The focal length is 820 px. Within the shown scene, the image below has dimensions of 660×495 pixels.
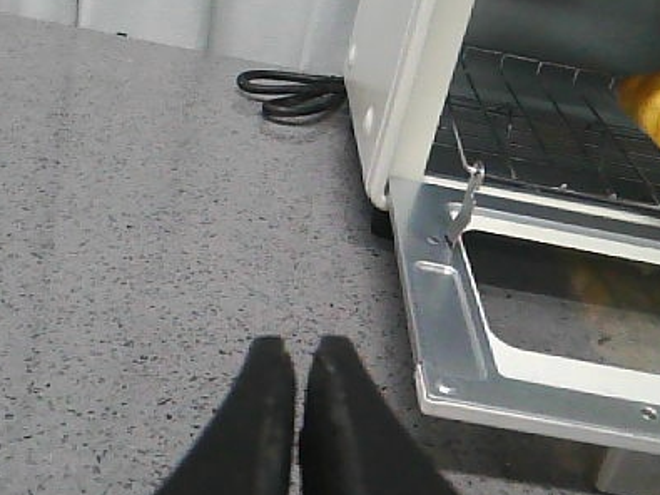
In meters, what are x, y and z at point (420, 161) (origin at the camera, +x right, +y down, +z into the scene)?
(0.045, -0.043, 0.414)

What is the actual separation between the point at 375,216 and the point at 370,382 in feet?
1.118

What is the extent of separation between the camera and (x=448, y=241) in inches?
14.83

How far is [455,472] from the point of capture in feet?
1.014

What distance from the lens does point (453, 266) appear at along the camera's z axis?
0.359 meters

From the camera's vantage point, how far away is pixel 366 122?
446 millimetres

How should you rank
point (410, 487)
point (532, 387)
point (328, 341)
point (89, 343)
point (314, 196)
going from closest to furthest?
point (410, 487) → point (328, 341) → point (532, 387) → point (89, 343) → point (314, 196)

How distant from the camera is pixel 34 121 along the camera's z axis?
48.0 centimetres

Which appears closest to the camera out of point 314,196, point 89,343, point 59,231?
point 89,343

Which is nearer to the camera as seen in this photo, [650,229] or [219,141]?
[650,229]

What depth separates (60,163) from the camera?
17.44 inches

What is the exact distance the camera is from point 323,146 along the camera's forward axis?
540mm

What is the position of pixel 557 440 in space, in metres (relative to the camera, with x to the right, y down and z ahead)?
(0.088, 0.074, 0.336)

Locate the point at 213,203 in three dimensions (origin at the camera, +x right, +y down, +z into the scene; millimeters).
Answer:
(-63, -24, 441)

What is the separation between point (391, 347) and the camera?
366 mm

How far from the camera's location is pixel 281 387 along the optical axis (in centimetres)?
9.7

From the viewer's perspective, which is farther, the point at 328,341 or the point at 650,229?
the point at 650,229

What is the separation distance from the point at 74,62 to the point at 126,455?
0.372 meters

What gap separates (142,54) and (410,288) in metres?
0.370

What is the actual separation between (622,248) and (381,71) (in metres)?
0.149

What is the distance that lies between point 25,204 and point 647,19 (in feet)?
1.483

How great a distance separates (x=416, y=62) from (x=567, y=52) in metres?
0.275

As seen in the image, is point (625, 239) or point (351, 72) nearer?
point (625, 239)
